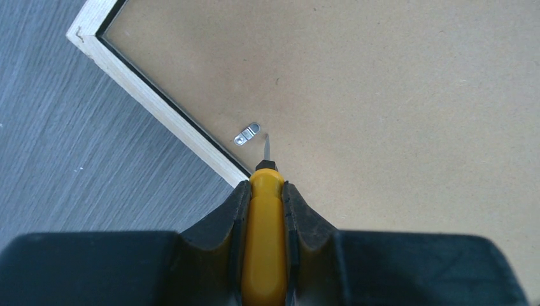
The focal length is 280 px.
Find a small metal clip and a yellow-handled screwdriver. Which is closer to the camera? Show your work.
Small metal clip: at (252, 130), depth ≈ 20.9 cm
Yellow-handled screwdriver: at (265, 211), depth ≈ 9.9 cm
Depths: 9.9 < 20.9
Answer: yellow-handled screwdriver
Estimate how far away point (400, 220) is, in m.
0.224
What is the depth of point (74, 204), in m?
0.250
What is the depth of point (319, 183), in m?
0.219
